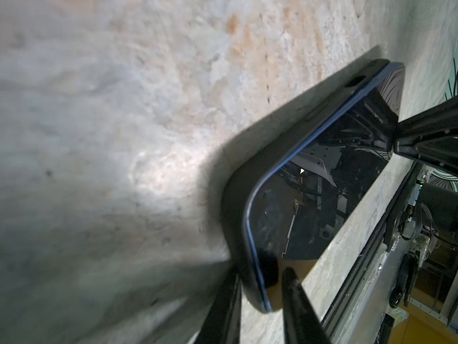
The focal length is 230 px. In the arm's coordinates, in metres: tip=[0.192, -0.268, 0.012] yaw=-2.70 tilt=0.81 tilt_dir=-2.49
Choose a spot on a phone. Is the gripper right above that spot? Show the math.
Phone: at (293, 193)
Going straight down, the gripper lands at: (258, 280)
Error right in the picture ≈ 0.012 m
Error up in the picture ≈ 0.035 m
Picture right, in the arm's axes = (cos(yaw), sin(yaw)) = (cos(-2.70), sin(-2.70)) = (-0.904, -0.427)
Picture up, in the arm's axes = (-sin(yaw), cos(yaw)) = (0.427, -0.904)
Move = error right * picture right + error up * picture up = 0.012 * (-0.904, -0.427) + 0.035 * (0.427, -0.904) = (0.004, -0.037) m
Target = tip + move = (0.192, -0.268) + (0.004, -0.037) = (0.196, -0.305) m
Distance to move = sqrt(0.004^2 + (-0.037)^2) = 0.037 m
Lined up (within 0.02 m)? 0.037 >= 0.02, so no
